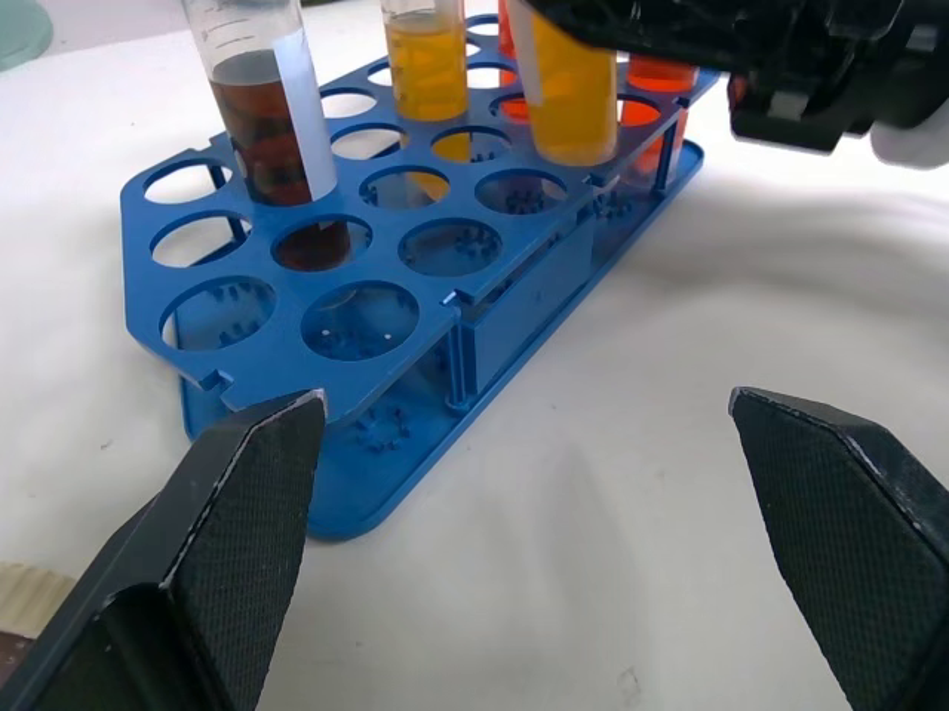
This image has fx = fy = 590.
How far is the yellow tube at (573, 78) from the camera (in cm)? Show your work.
Actual size ≈ 2.8 cm
Opposite edges: (523, 87), (615, 72)
Apparent size = √((615 - 523)² + (87 - 72)²) = 93 px
Depth = focal length × actual size / apparent size = 590 × 2.8 / 93 = 17.8 cm
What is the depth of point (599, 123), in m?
0.18
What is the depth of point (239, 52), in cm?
14.4
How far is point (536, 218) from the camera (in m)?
0.17
